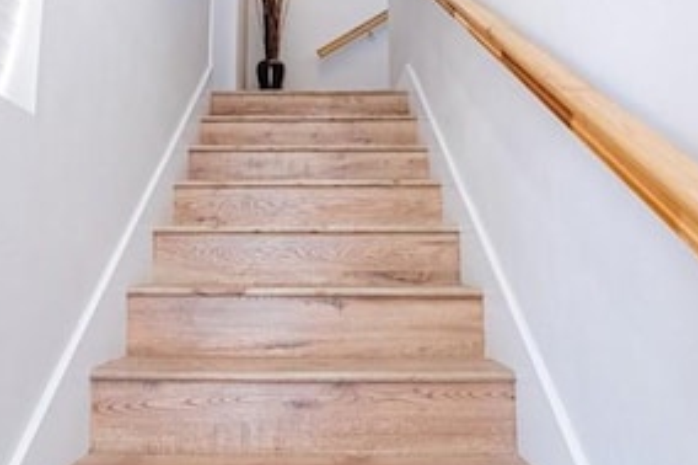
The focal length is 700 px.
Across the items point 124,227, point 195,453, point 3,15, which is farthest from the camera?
point 124,227

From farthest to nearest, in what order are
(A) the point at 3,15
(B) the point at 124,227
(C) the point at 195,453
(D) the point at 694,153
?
(B) the point at 124,227 → (C) the point at 195,453 → (A) the point at 3,15 → (D) the point at 694,153

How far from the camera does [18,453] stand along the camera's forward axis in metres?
1.20

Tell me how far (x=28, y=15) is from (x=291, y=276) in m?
1.01

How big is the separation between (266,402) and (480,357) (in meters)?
0.52

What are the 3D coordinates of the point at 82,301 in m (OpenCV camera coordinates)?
(-0.57, 0.14, 1.50)

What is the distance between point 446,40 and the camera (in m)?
2.29

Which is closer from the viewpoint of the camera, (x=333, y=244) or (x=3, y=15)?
(x=3, y=15)

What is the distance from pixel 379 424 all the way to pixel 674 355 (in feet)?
2.38

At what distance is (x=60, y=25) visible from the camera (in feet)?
4.43

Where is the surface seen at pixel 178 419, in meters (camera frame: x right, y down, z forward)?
(-0.36, 0.38, 1.49)

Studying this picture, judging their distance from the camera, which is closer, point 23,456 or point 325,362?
point 23,456

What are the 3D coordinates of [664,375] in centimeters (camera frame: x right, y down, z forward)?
(39, 17, 93)

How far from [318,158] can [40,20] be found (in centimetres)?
138

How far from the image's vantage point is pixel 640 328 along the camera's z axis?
0.98 meters

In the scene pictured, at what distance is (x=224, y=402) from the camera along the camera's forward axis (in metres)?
1.49

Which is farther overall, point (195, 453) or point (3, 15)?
point (195, 453)

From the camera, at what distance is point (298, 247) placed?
1.99 metres

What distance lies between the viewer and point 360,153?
2.52 m

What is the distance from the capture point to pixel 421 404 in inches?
59.0

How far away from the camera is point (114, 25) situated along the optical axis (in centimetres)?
172

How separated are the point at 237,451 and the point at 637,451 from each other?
79 cm

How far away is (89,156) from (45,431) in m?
0.59
